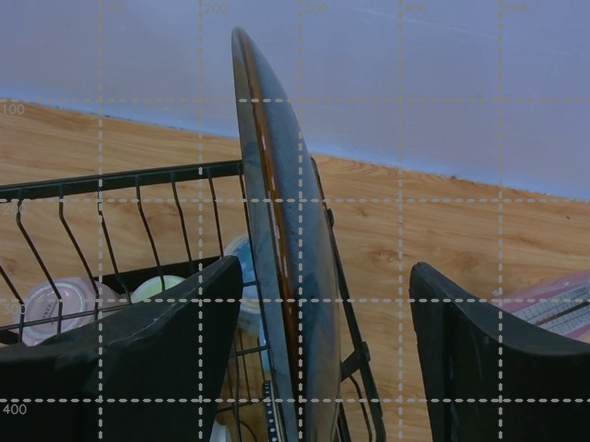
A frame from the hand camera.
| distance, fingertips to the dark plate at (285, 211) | 49 mm |
